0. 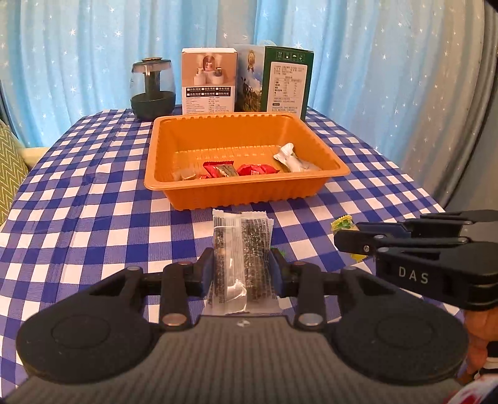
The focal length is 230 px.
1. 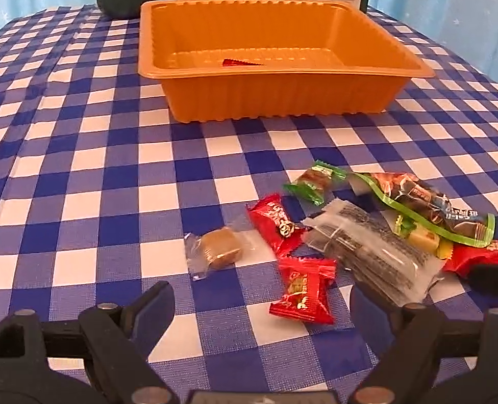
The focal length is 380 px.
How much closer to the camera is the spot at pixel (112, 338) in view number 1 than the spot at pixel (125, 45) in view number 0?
0.578 meters
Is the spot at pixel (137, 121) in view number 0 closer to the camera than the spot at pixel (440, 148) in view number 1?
no
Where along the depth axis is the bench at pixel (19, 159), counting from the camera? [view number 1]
0.288 meters
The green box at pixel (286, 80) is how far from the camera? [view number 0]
0.477 meters
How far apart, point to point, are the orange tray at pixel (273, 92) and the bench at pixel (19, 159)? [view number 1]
0.233 meters
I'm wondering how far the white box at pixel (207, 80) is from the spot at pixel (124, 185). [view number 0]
0.330 meters
